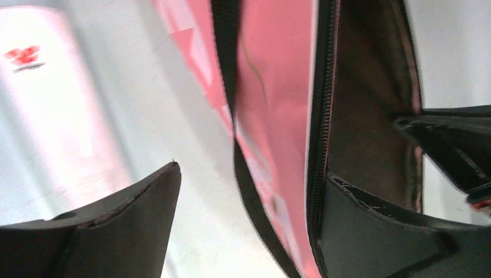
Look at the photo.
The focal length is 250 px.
With respect to the gripper tips, the lateral displacement of the black zip at (312,192) is 3.4 cm right.
The bag at (322,98) sits 10.4 cm from the camera.
To be in line with the bag at (322,98), the fingertips should slide 3.4 cm right.
